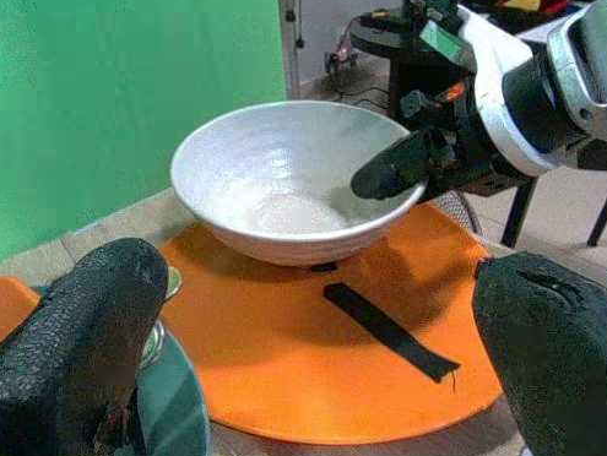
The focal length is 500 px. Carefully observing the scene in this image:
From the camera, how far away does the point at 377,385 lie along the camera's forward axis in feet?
0.866

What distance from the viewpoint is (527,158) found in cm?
25.7

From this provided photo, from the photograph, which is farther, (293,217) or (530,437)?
(293,217)

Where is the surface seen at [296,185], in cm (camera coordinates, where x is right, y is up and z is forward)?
(-0.6, 3.3, 39.6)

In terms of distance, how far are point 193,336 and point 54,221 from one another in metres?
0.173

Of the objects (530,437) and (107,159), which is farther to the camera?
(107,159)

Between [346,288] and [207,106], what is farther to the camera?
[207,106]

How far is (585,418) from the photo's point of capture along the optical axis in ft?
0.233

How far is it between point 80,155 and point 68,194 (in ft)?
0.107

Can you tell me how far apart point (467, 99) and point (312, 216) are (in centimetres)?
14.0

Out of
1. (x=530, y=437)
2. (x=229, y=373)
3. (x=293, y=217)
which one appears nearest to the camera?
(x=530, y=437)

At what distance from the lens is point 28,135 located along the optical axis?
0.348m

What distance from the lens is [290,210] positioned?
14.86 inches

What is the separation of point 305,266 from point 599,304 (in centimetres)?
26.4

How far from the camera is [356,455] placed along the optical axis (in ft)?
0.774

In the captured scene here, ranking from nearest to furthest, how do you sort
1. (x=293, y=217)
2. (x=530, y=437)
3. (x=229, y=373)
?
(x=530, y=437)
(x=229, y=373)
(x=293, y=217)

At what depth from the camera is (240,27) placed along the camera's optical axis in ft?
1.417

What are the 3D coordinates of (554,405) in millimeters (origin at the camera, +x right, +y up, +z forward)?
(38, -27, 77)

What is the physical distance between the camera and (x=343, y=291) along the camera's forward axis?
32.1cm

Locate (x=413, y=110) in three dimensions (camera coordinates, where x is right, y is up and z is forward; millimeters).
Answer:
(64, 68, 298)

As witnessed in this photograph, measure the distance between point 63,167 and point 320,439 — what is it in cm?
27.6

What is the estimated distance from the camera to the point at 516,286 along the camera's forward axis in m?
0.088

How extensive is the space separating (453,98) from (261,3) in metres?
0.231
